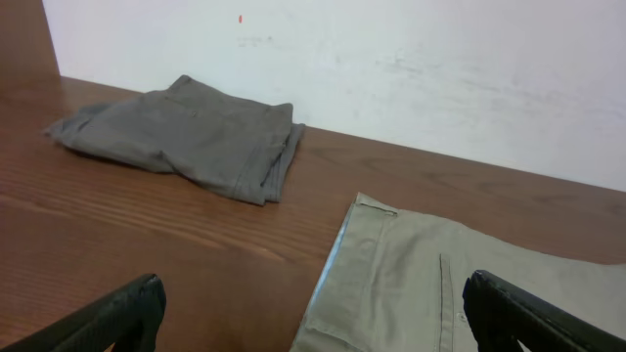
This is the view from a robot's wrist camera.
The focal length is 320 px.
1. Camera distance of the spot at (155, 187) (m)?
roughly 0.379 metres
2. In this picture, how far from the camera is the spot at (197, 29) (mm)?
roughly 530 millimetres
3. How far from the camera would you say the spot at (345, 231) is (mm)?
roughly 371 millimetres
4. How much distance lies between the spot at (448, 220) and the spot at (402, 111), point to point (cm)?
roughly 22.8 centimetres
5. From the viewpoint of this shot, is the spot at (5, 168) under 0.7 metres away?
yes
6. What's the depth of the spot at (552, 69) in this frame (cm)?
roughly 50.6 centimetres
